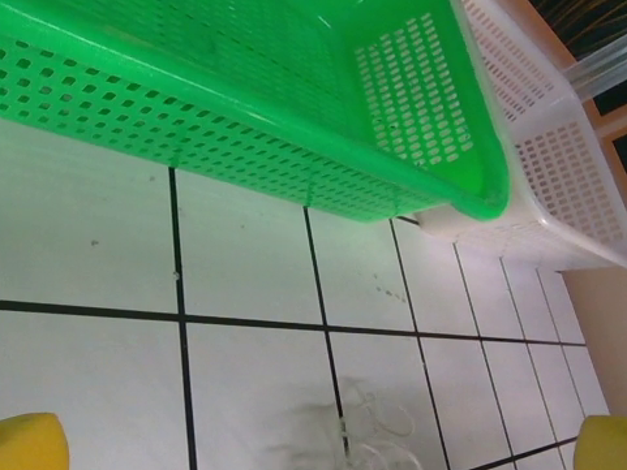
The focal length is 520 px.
Operator: depth from camera for point (443, 348)
A rough figure will do. Spell it out.
Robot: three hundred ninety-nine millimetres
Operator: How far does the camera sit from point (621, 246)? A rough figure will do. Spell it out.
Robot: five hundred ninety millimetres
Operator: How far into the scene is point (450, 418), counting from the camera? A rough figure will do. Spell it out.
Robot: three hundred sixty-eight millimetres
Operator: Which is farther away in this picture, point (179, 339) or point (411, 98)?
Robot: point (411, 98)
